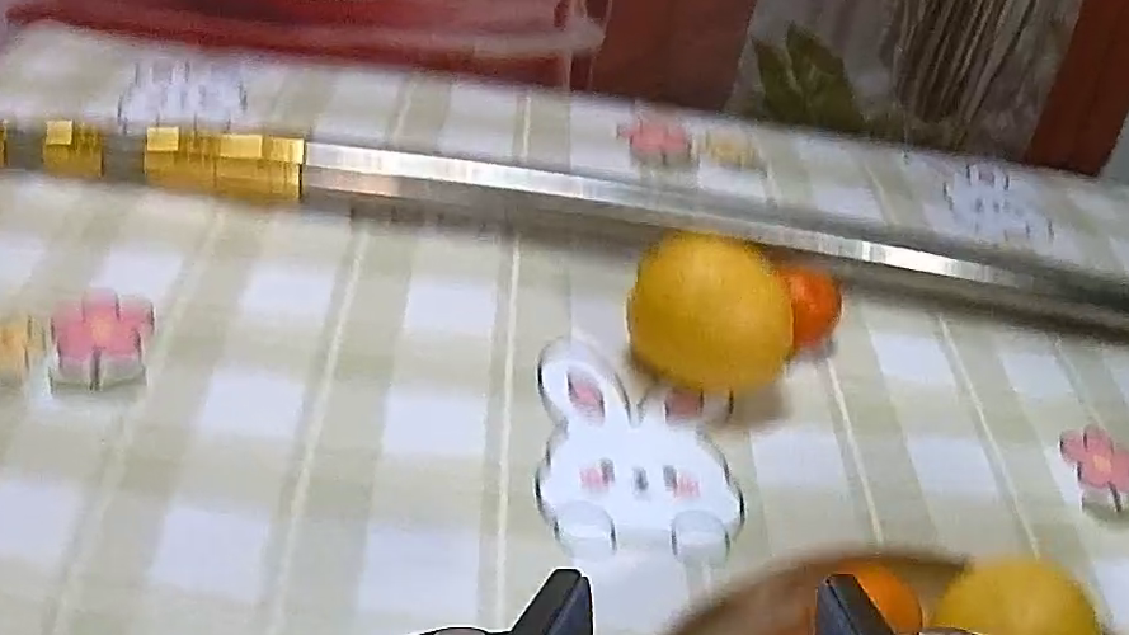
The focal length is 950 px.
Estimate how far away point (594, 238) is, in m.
0.413
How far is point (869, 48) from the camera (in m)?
0.742
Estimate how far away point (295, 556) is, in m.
0.264
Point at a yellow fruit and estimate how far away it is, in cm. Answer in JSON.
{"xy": [1020, 608], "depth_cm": 24.6}
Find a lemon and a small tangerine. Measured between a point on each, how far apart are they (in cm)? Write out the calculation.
Lemon: at (711, 309), depth ≈ 33.4 cm
Small tangerine: at (813, 305), depth ≈ 38.5 cm
Gap in the image plane ≈ 4.2 cm
Depth gap = 38.5 − 33.4 = 5.1 cm
Distance = √(gap in the image plane² + depth gap²) = √(4.2² + 5.1²) = 6.6 cm
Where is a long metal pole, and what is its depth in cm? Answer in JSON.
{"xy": [845, 239], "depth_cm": 42.0}
